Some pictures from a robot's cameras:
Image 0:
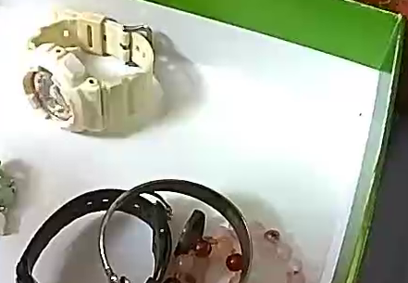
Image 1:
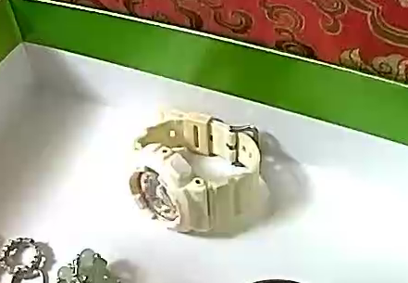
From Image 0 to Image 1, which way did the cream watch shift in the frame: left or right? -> Right.
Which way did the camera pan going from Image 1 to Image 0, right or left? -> Right.
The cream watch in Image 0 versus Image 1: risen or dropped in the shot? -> Risen.
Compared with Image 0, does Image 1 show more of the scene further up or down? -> Up.
